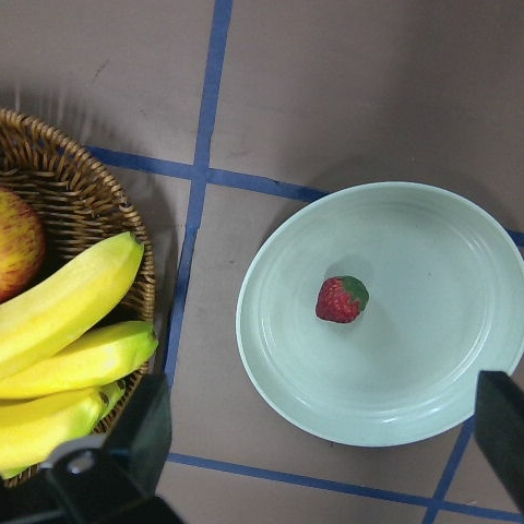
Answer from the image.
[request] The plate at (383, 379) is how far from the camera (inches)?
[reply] Roughly 14.8 in.
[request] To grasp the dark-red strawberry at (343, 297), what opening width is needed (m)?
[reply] 0.031 m, roughly.
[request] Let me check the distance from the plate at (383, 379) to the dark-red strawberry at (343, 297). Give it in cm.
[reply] My estimate is 8.8 cm.
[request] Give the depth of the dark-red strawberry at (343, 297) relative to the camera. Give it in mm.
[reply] Its depth is about 327 mm.
